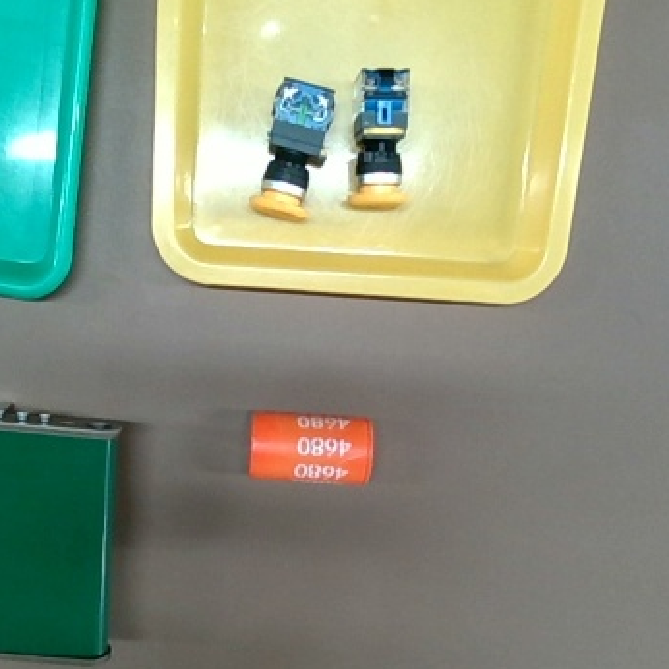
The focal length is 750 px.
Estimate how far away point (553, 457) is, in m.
0.536
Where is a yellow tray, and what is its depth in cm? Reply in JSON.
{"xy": [497, 47], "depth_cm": 47.0}
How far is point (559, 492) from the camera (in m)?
0.542
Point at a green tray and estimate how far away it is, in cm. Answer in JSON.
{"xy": [2, 35], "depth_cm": 46.8}
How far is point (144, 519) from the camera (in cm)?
54.4
